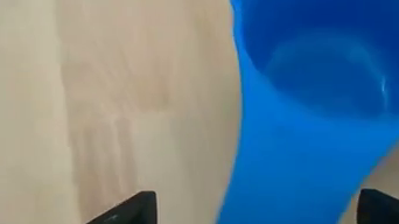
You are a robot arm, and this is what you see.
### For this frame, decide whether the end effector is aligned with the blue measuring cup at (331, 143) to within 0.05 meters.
Yes

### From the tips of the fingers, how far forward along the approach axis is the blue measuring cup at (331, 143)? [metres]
0.009 meters

